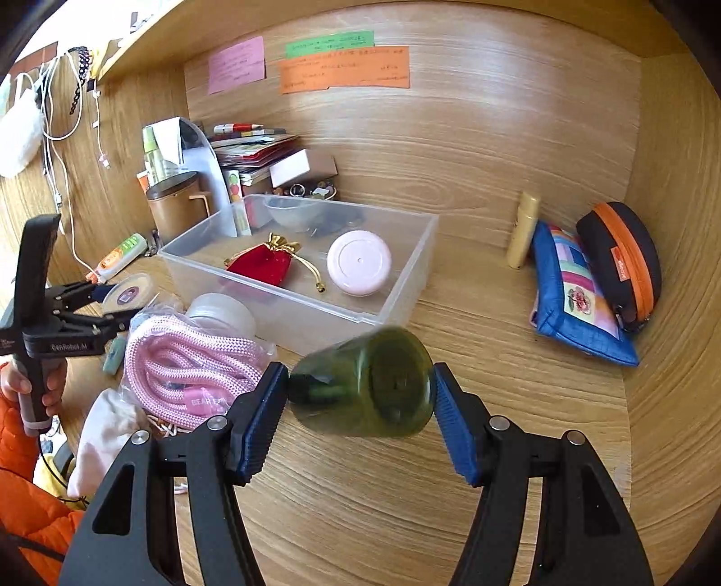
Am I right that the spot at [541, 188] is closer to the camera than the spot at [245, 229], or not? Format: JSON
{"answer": true}
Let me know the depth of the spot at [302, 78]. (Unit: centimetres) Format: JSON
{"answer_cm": 32.0}
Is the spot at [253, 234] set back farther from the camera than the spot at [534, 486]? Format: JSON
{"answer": true}
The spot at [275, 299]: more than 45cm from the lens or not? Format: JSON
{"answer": false}
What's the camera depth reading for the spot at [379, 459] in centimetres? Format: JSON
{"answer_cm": 16.4}
